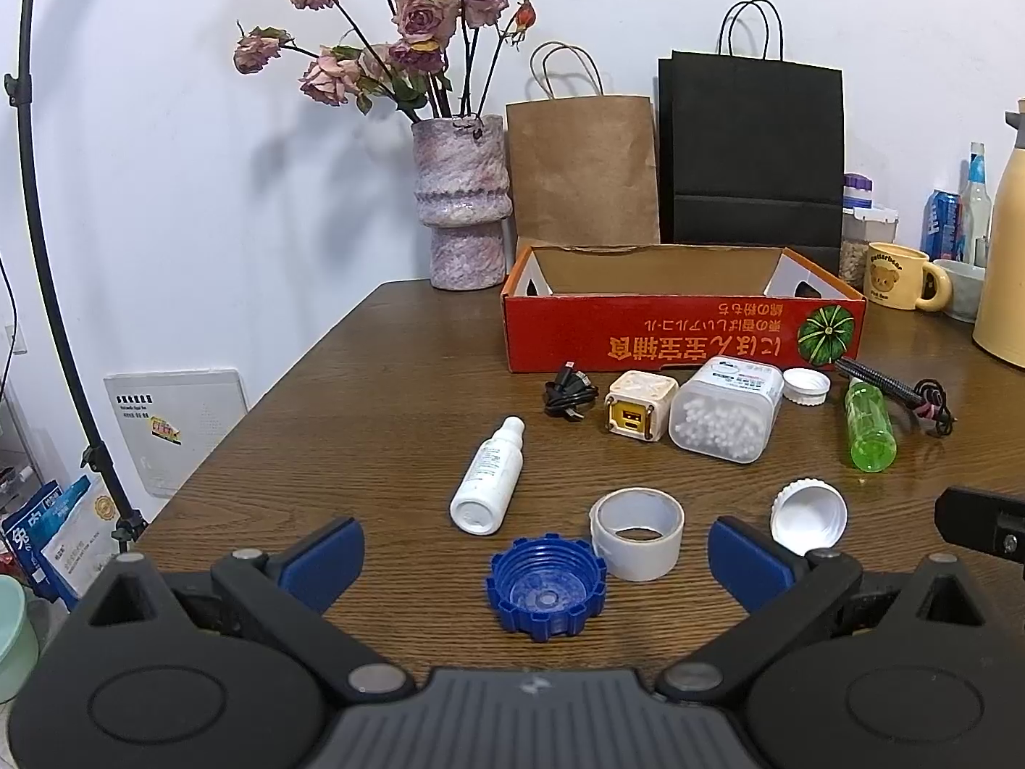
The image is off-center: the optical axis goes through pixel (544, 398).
Operator: The camera defines the axes x forward, y right, z down. What's the position of the cream cube charger relative to it in centimetres?
Robot: (36.3, 6.8, 1.4)
Operator: Using a camera-centered coordinate system with x forward, y right, z down, where is the small white lid, in centimetres?
Robot: (39.8, 21.8, -0.1)
Operator: What is the position of the bear mug in centimetres, measured from the camera along the axes x forward, y right, z down?
Robot: (61.3, 49.3, -15.4)
